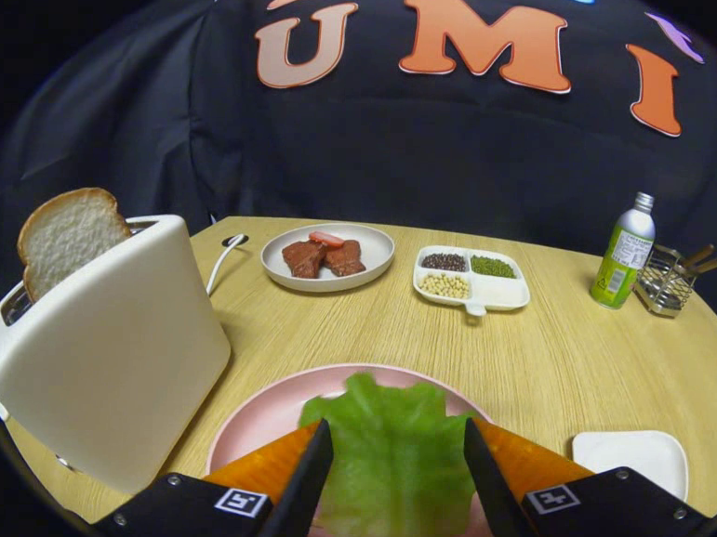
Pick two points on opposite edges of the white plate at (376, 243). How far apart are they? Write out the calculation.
Actual size ≈ 21.6 cm
Edge pixels: (264, 268), (395, 246)
Size in the image = √((395 − 264)² + (268 − 246)²) = 133 px
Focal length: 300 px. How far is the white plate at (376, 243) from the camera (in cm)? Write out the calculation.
Distance from the camera = focal length × actual size / size in the image = 300 × 21.6 / 133 = 48.7 cm
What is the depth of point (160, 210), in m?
0.674
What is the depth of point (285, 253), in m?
0.473
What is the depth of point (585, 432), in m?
0.216
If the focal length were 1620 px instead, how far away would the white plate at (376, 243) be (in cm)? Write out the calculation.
Distance from the camera = focal length × actual size / size in the image = 1620 × 21.6 / 133 = 263.1 cm
